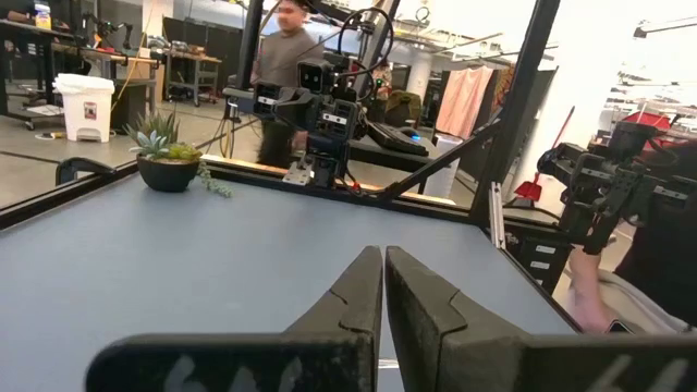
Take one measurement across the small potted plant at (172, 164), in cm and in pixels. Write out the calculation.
Physical span ≈ 9.9 cm
Endpoints: (147, 183), (194, 148)
Span in the image = sqrt((194 - 147)^2 + (183 - 148)^2) = 59 px
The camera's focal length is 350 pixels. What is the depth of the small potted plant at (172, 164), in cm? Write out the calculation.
Distance from the camera = focal length * physical span / span in the image = 350 * 9.9 / 59 = 58.7 cm
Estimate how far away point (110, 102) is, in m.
3.570
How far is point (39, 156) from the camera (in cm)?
302.9
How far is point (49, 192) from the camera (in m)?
0.502
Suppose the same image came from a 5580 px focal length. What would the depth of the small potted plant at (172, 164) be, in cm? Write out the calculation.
Distance from the camera = focal length * physical span / span in the image = 5580 * 9.9 / 59 = 936.3 cm
